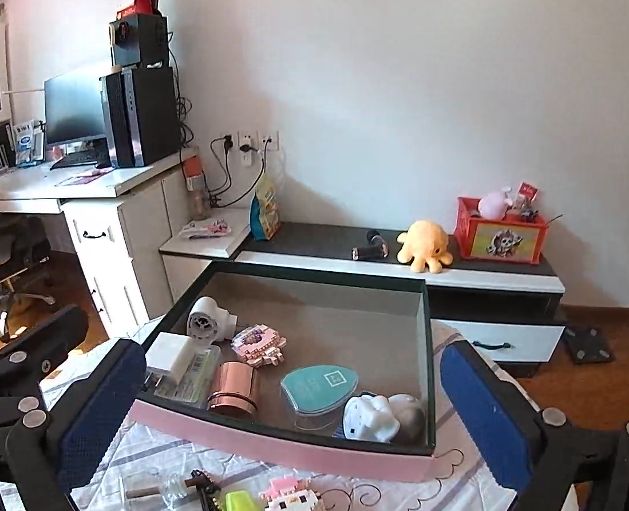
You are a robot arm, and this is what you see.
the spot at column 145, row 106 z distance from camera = 107.7 cm
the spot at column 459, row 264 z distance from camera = 115.9 cm
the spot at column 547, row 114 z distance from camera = 107.9 cm
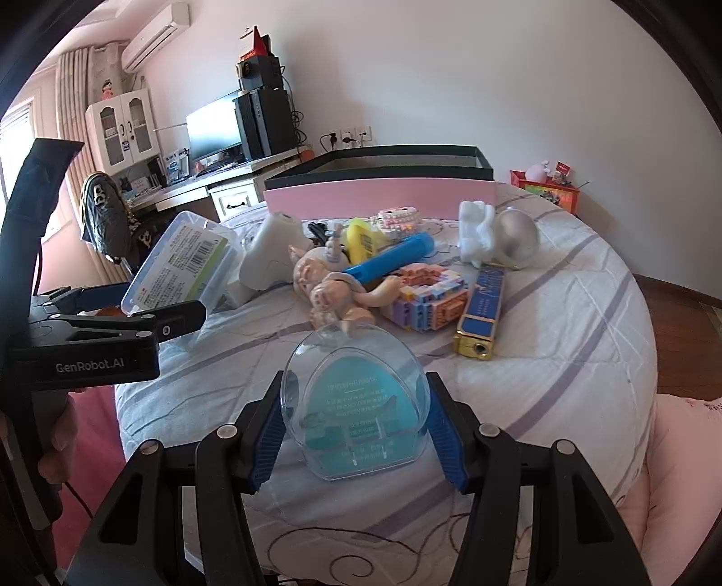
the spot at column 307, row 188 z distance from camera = 30.4 cm
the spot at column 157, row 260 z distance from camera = 15.4 cm
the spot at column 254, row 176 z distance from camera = 103.9 cm
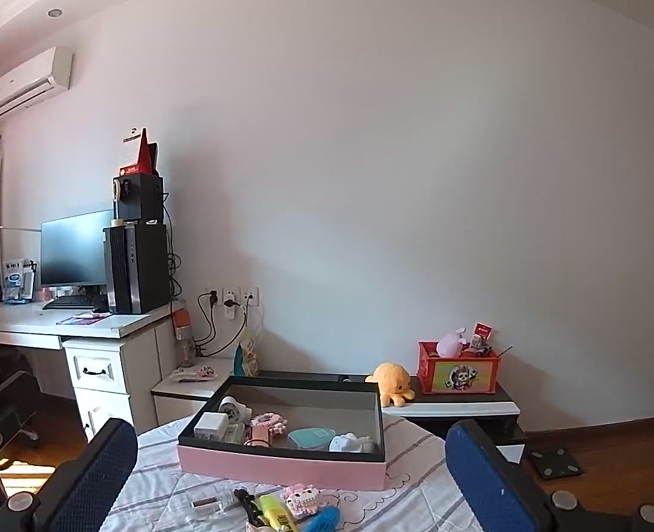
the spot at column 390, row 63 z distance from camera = 154.6 cm
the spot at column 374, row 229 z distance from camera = 159.1 cm
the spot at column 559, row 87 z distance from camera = 148.5 cm
